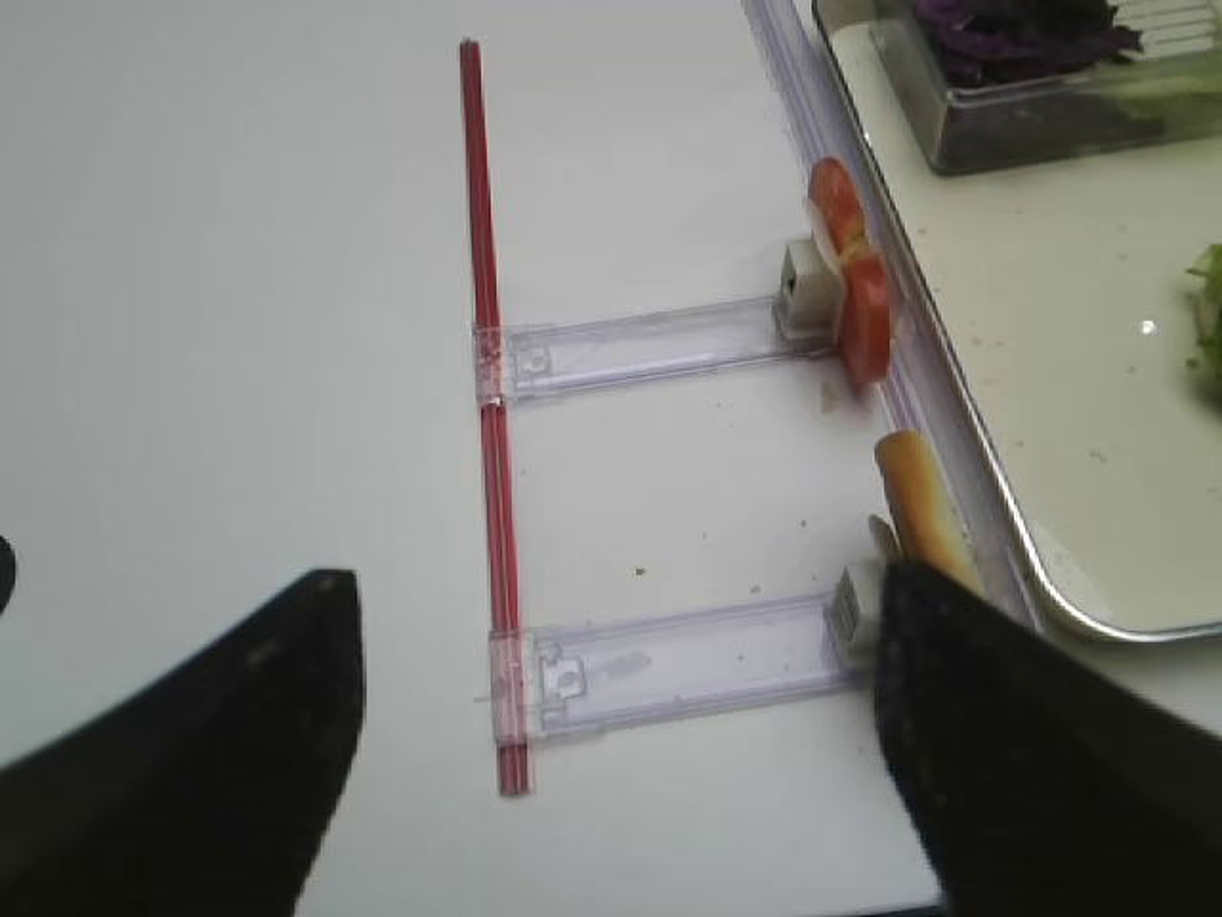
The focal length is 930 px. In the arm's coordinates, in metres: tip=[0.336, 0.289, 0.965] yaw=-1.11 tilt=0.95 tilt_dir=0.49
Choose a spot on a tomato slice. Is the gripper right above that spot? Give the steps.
Tomato slice: at (863, 342)
Going straight down, the gripper lands at: (644, 863)
Error right in the picture ≈ 0.087 m
Error up in the picture ≈ 0.166 m
Picture right, in the arm's axes = (cos(yaw), sin(yaw)) = (cos(-1.11), sin(-1.11)) = (0.445, -0.896)
Picture up, in the arm's axes = (-sin(yaw), cos(yaw)) = (0.896, 0.445)
Move = error right × picture right + error up × picture up = 0.087 × (0.445, -0.896) + 0.166 × (0.896, 0.445) = (0.187, -0.004) m
Goal = tip + move = (0.336, 0.289) + (0.187, -0.004) = (0.523, 0.285) m
Length of the move = √(0.187² + (-0.004)²) = 0.187 m
Lined up (within 0.02 m)? 0.187 ≥ 0.02, so no
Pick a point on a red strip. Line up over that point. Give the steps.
Red strip: at (493, 425)
Going straight down, the gripper lands at: (644, 863)
Error right in the picture ≈ -0.058 m
Error up in the picture ≈ 0.167 m
Picture right, in the arm's axes = (cos(yaw), sin(yaw)) = (cos(-1.11), sin(-1.11)) = (0.445, -0.896)
Picture up, in the arm's axes = (-sin(yaw), cos(yaw)) = (0.896, 0.445)
Move = error right × picture right + error up × picture up = -0.058 × (0.445, -0.896) + 0.167 × (0.896, 0.445) = (0.124, 0.126) m
Goal = tip + move = (0.336, 0.289) + (0.124, 0.126) = (0.460, 0.415) m
Length of the move = √(0.124² + 0.126²) = 0.177 m
Already lined up (within 0.02 m)? 0.177 ≥ 0.02, so no
